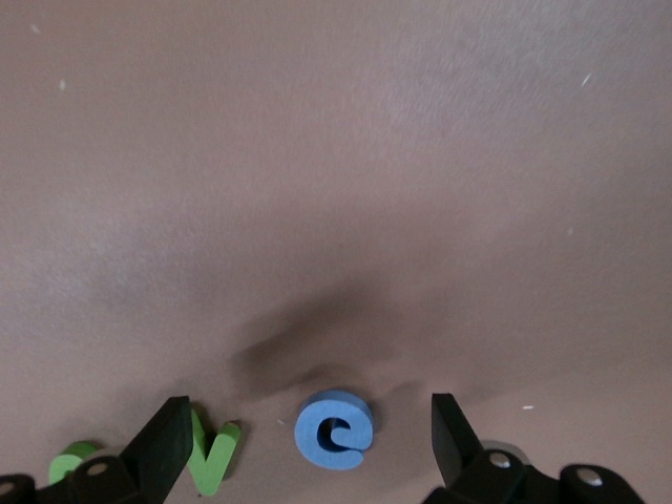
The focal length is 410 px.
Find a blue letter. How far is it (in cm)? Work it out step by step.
Location: (334, 424)
Endpoints: (322, 466), (347, 393)
Apparent span = √((347 − 322)² + (466 − 393)²) = 77 px
Actual span ≈ 3.2 cm
Depth = focal length × actual span ÷ apparent span = 410 × 3.2 ÷ 77 = 17.0 cm
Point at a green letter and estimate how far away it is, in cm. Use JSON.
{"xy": [206, 466], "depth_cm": 16.9}
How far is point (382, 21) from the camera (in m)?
0.14
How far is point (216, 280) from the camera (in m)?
0.16
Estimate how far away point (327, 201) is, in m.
0.15
